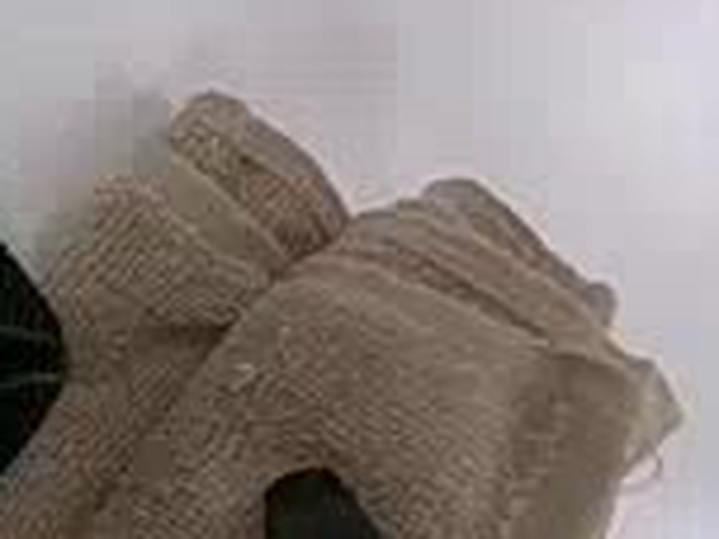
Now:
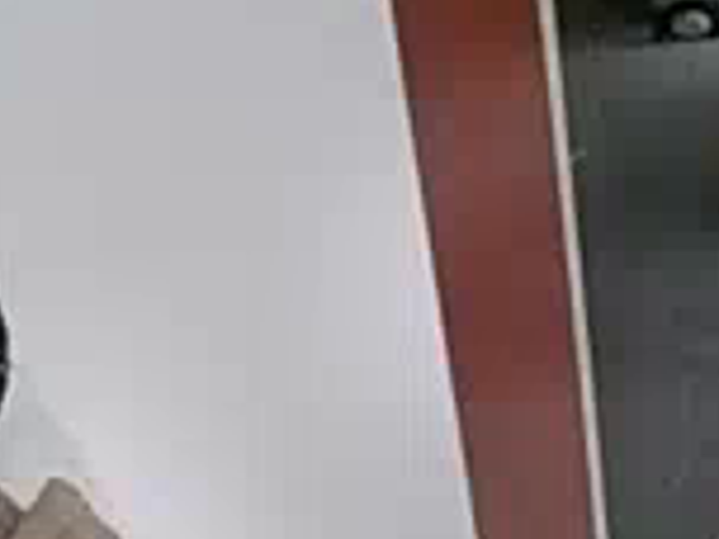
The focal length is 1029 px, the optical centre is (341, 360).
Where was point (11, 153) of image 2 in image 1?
out of view
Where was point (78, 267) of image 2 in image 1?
out of view
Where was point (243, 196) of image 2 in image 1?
out of view
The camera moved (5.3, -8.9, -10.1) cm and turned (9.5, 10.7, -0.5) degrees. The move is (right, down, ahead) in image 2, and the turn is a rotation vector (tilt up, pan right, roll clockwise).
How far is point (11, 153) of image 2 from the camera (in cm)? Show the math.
Same point in image 1: out of view, so can't triangulate
Depth: about 32.5 cm
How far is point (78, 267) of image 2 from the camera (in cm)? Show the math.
Same point in image 1: out of view, so can't triangulate
Depth: about 35.2 cm
